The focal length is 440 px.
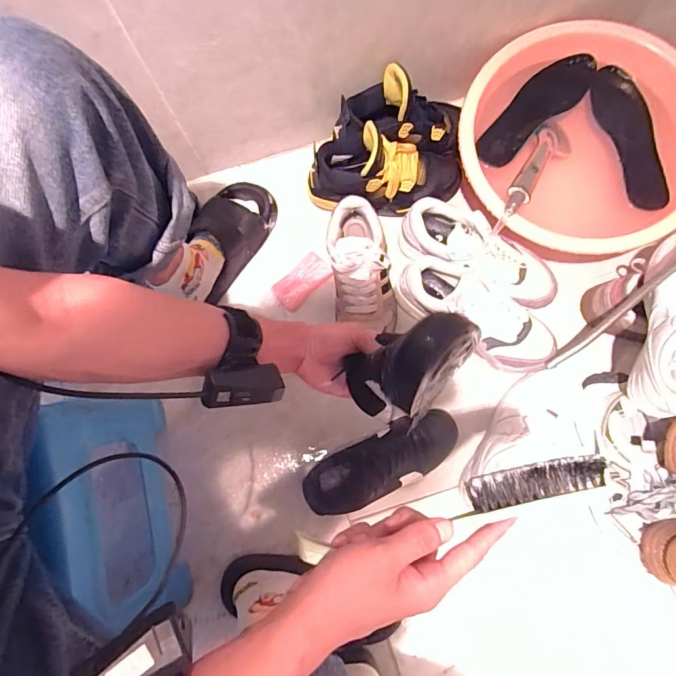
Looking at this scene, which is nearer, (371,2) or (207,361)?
(207,361)

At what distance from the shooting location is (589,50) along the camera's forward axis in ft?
2.343

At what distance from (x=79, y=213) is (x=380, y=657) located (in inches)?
28.63

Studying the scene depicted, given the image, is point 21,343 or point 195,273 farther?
point 195,273

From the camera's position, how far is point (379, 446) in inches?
26.47

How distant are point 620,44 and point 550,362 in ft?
1.692

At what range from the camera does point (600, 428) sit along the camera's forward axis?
68.2cm

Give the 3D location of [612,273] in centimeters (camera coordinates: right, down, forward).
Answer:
(47.2, -11.1, 76.0)

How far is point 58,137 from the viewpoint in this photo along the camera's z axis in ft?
1.039

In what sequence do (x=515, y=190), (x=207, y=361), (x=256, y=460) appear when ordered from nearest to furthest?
(x=207, y=361), (x=515, y=190), (x=256, y=460)

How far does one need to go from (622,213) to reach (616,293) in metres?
0.131

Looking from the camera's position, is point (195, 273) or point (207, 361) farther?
point (195, 273)

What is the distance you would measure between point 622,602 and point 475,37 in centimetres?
101.2

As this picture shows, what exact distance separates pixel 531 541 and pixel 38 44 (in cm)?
109.1

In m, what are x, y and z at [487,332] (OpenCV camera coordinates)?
(0.232, -0.009, 0.685)

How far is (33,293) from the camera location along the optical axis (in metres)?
0.291

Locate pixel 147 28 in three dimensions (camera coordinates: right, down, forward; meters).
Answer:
(-0.224, -0.363, 0.520)

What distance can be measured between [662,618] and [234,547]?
0.751m

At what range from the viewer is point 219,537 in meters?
0.725

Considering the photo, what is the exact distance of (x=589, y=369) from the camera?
73.2cm

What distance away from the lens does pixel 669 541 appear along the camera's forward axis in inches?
24.44

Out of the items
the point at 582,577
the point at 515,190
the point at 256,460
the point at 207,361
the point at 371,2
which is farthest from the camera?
the point at 582,577

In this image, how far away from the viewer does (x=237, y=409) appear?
0.735 meters
